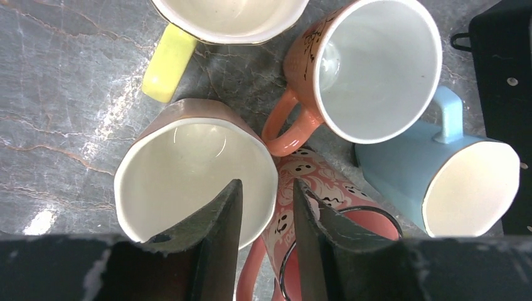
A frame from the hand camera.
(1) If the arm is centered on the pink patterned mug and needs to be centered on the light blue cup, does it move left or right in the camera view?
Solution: right
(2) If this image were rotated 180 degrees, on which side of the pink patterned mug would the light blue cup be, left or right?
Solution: left
